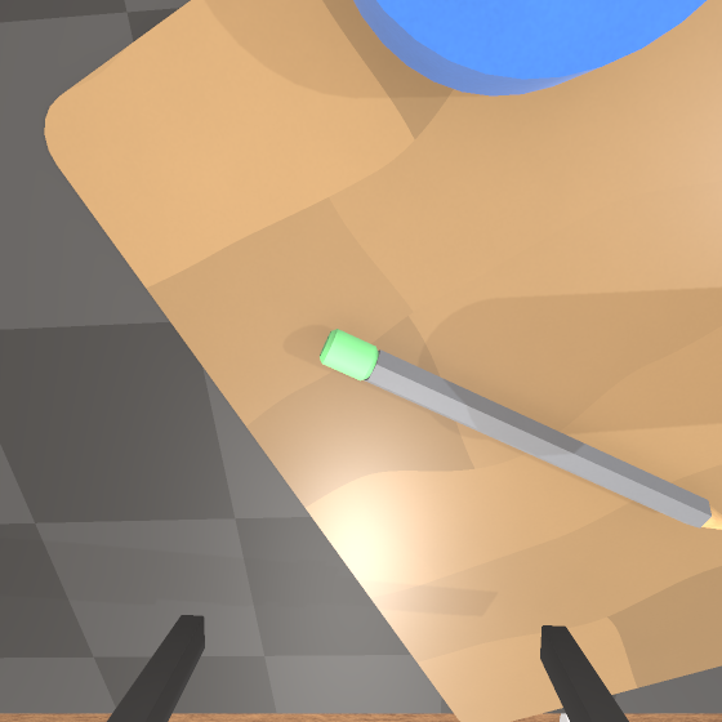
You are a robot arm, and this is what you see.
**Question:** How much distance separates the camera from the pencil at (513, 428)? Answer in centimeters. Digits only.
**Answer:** 10.0

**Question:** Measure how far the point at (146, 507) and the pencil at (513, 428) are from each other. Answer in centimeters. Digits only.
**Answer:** 9.6

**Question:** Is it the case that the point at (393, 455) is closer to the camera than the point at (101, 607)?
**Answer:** yes

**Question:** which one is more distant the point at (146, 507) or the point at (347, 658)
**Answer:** point at (347, 658)

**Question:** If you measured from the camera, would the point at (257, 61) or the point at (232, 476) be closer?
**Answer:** point at (257, 61)

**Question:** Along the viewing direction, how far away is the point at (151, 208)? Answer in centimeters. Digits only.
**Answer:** 9.1

